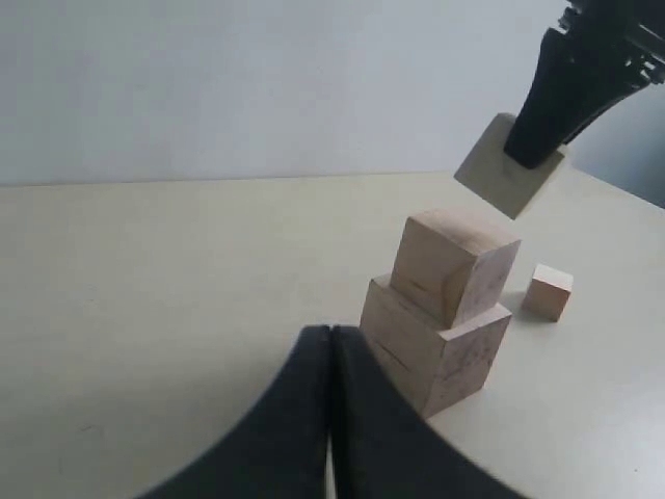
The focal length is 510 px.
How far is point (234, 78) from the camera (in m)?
0.683
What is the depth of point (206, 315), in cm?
45.6
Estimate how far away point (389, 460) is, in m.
0.067
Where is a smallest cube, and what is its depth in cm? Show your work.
Location: (551, 286)
Opposite edges: (540, 314), (556, 271)
Apparent size = √((556 - 540)² + (314 - 271)²) = 46 px
Actual size ≈ 5.0 cm
Depth = focal length × actual size / apparent size = 510 × 5.0 / 46 = 55.4 cm
